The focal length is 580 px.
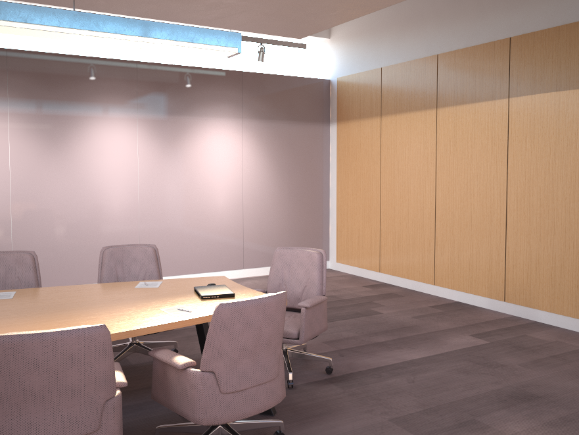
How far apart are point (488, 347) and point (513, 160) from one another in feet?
7.16

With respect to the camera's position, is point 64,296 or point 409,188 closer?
point 64,296

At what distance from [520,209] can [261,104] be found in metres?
4.08

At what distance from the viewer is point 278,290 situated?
4.82 meters

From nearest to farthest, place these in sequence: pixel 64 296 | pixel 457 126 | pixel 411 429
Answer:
pixel 411 429 → pixel 64 296 → pixel 457 126

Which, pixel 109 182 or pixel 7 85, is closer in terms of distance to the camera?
pixel 7 85

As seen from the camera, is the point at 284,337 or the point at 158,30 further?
the point at 284,337

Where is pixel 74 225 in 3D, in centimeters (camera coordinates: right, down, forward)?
(-274, 10, 743)

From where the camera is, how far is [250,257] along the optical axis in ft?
28.7

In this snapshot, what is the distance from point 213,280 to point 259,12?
2648mm

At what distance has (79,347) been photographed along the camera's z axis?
242cm

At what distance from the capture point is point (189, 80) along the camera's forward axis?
807cm

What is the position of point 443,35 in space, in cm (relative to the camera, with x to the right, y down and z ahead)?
(191, -225, 713)

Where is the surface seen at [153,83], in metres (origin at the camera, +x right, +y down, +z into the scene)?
(-1.83, -1.80, 7.82)

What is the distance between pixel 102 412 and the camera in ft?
8.39

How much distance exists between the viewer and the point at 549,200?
599cm

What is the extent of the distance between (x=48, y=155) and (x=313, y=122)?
3.96 metres

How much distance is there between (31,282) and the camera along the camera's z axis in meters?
4.61

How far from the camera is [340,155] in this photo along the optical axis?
9094mm

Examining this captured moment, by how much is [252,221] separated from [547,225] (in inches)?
166

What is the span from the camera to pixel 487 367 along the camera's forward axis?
476 cm

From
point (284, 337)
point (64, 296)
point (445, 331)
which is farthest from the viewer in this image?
point (445, 331)

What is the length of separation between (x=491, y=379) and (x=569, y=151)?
2592mm
